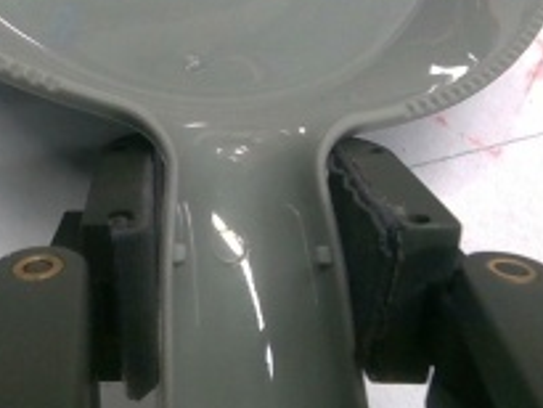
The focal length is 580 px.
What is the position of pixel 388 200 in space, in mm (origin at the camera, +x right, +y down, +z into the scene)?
(17, 0, 86)

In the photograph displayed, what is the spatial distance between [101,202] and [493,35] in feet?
0.306

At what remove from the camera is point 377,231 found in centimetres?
8.3

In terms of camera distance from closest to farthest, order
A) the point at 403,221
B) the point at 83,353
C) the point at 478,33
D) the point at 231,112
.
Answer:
the point at 83,353 → the point at 403,221 → the point at 231,112 → the point at 478,33

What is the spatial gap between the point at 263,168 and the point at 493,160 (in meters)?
0.080

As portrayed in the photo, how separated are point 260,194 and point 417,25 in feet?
0.232

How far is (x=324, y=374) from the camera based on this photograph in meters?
0.083

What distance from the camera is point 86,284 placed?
70 mm

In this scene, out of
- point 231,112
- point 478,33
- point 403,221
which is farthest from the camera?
point 478,33

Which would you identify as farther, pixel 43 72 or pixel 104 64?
pixel 104 64

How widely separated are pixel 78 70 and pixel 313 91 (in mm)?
49

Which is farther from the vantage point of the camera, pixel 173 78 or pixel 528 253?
pixel 528 253

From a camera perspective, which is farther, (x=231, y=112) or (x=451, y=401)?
(x=231, y=112)

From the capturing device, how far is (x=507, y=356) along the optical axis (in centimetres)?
6.5

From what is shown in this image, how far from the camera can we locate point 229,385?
0.081m

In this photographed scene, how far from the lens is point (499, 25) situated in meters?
0.132

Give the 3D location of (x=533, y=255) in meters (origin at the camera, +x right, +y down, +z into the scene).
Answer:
(0.063, 0.013, 0.147)

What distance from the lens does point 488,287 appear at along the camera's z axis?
7.6cm

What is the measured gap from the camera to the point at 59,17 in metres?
0.122

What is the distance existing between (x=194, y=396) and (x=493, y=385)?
0.126ft

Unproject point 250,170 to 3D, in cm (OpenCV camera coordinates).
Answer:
(-0.4, -0.6, 9.8)

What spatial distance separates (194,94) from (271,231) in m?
0.042

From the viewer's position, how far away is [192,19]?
0.131 metres
